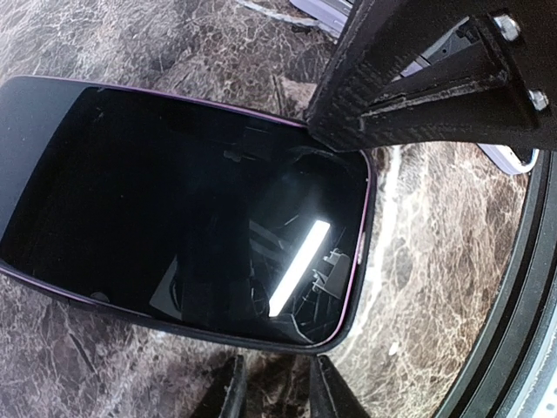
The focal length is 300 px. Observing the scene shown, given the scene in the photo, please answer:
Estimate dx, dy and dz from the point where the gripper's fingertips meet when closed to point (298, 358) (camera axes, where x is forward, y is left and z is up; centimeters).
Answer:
(0.6, -0.7, 0.1)

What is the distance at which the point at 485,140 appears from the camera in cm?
6.2

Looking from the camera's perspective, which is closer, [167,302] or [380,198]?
[167,302]

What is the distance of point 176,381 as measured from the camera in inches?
3.62

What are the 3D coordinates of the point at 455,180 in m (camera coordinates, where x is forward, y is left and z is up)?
(0.113, -0.080, 0.013)

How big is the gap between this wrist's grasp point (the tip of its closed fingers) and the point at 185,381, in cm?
3.4

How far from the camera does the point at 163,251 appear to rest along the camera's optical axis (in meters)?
0.083

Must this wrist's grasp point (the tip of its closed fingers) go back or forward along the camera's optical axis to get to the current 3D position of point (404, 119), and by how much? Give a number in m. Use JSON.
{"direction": "back", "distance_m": 0.018}

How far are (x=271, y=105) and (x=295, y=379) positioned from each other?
10.2 cm

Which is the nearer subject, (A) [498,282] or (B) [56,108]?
(B) [56,108]

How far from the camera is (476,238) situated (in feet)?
0.363

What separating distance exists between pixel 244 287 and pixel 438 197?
86mm

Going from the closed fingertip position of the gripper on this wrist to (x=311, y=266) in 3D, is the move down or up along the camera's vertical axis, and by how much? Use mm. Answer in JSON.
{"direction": "up", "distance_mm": 37}

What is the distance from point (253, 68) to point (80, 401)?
152mm

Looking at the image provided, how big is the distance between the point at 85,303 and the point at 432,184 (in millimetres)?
135

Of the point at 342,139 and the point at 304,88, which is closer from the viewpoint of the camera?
the point at 342,139

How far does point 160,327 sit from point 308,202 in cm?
6.0

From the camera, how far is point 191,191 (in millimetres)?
86

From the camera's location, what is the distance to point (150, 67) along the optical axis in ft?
0.347

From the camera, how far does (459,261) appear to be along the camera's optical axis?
108 mm

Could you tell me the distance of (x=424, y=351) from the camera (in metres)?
0.102

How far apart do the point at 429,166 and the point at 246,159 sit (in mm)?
77

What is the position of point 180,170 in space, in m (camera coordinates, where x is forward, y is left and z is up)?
(0.086, 0.027, 0.012)

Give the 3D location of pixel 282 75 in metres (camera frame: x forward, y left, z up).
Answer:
(0.111, -0.004, 0.053)

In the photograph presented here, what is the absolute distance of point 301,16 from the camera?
0.380ft
